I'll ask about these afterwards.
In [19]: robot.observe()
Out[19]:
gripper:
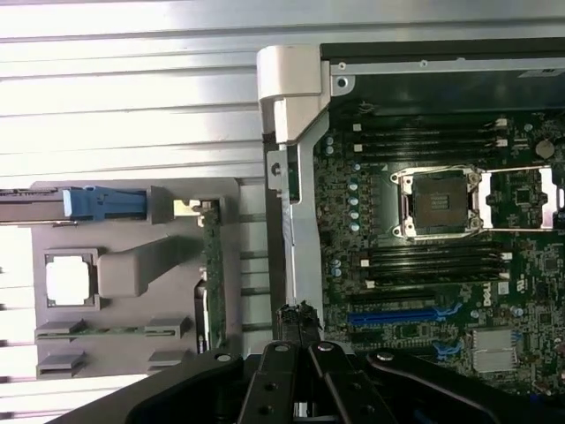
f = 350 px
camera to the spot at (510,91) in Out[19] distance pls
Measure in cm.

28.9

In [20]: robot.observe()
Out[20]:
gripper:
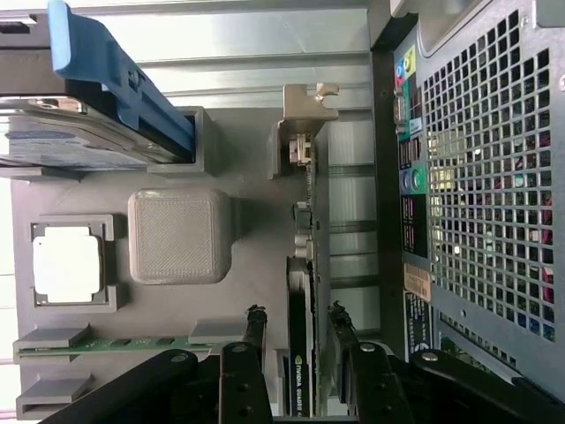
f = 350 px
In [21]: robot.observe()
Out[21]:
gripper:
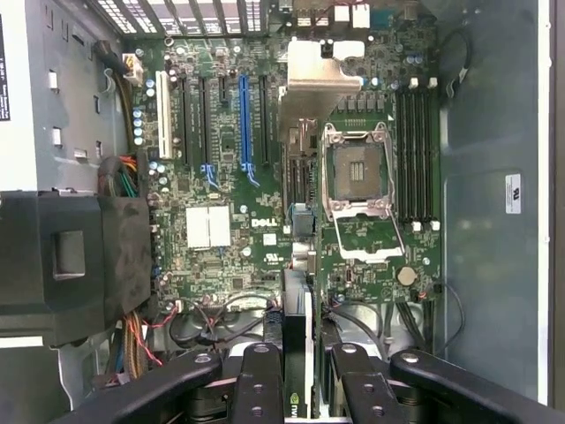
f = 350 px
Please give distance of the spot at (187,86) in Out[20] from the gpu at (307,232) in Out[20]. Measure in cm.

14.6

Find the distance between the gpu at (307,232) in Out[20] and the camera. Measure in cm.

17.1

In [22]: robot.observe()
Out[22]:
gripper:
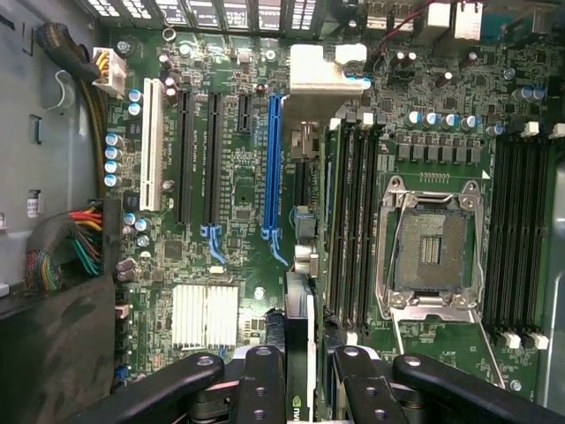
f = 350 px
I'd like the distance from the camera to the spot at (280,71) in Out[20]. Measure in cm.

24.4

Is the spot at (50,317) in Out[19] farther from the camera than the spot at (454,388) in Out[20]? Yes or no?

Yes

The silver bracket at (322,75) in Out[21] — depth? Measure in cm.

10.9

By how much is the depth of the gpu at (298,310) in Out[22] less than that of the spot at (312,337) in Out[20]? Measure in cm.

3.2

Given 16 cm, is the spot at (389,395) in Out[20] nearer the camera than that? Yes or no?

Yes

